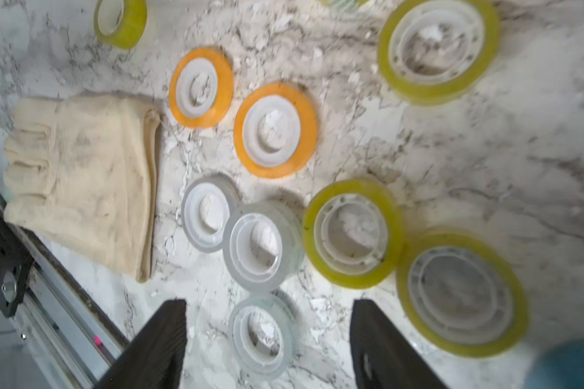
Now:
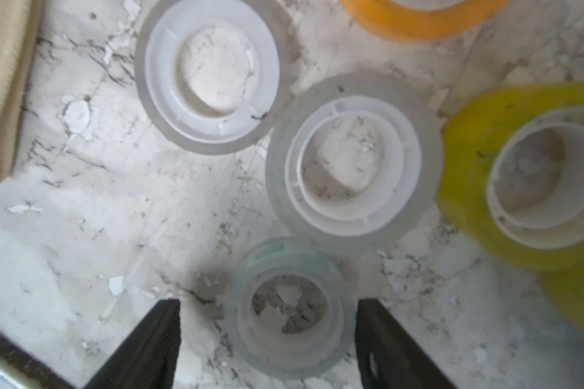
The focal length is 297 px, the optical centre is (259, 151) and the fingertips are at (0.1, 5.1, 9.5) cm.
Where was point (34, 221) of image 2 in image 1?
[158, 300]
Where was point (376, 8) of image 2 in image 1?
[259, 169]
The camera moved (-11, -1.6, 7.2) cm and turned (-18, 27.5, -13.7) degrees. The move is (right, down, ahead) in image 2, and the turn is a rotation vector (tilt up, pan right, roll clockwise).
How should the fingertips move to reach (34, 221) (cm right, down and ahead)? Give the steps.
Match in image 1: (158, 300)
Lens distortion: small
With the camera's turn undone = (158, 300) rotated by (18, -27.5, 13.7) degrees = (-60, 174)
Parallax in x = -60 - 34 = -94 px
Pixels from centre = -60 - 259 = -319 px
Depth = (focal length * move right - pixels from centre * move ahead) / parallax = (297 * (-11) - (-319) * 7.2) / (-94) = (-3267 - (-2296.8)) / (-94) = -970.2 / (-94) = 10.3 cm
Right of the camera = (x - centre x) * depth / focal length = (34 - 259) * 10.3 / 297 = -7.8 cm
Down from the camera = (y - centre y) * depth / focal length = (221 - 151) * 10.3 / 297 = 2.4 cm
From the fingertips = (right, down, depth) - fingertips = (-7.8, 2.4, 10.3) - (0.1, 5.1, 9.5) = (-7.9, -2.7, 0.8) cm
Is that point where the fingertips would close? no
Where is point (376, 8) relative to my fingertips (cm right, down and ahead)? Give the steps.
Match in image 1: (259, 169)
Lens distortion: small
With the camera's turn undone = (259, 169) rotated by (18, -27.5, 13.7) degrees = (109, 49)
Parallax in x = 109 - 376 = -267 px
Pixels from centre = 109 - 259 = -150 px
Depth = (focal length * move right - pixels from centre * move ahead) / parallax = (297 * (-11) - (-150) * 7.2) / (-267) = (-3267 - (-1080)) / (-267) = -2187 / (-267) = 8.2 cm
Right of the camera ≈ 3.2 cm
Down from the camera ≈ -3.7 cm
From the fingertips = (right, down, depth) - fingertips = (3.2, -3.7, 8.2) - (0.1, 5.1, 9.5) = (3.1, -8.8, -1.3) cm
Is that point where the fingertips would close? no
